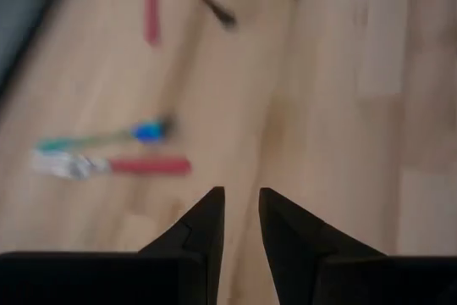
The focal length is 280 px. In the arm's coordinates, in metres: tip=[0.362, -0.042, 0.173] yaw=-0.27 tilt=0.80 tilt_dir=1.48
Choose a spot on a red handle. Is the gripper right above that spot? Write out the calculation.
Red handle: pixel (146, 165)
Going straight down, the gripper lands at: (264, 249)
Error right in the picture ≈ -0.127 m
Error up in the picture ≈ 0.092 m
Picture right, in the arm's axes = (cos(yaw), sin(yaw)) = (cos(-0.27), sin(-0.27)) = (0.964, -0.267)
Picture up, in the arm's axes = (-sin(yaw), cos(yaw)) = (0.267, 0.964)
Move = error right × picture right + error up × picture up = -0.127 × (0.964, -0.267) + 0.092 × (0.267, 0.964) = (-0.098, 0.123) m
Target = tip + move = (0.362, -0.042) + (-0.098, 0.123) = (0.264, 0.081) m
Distance to move = √((-0.098)² + 0.123²) = 0.157 m
Lined up (within 0.02 m)? 0.157 ≥ 0.02, so no
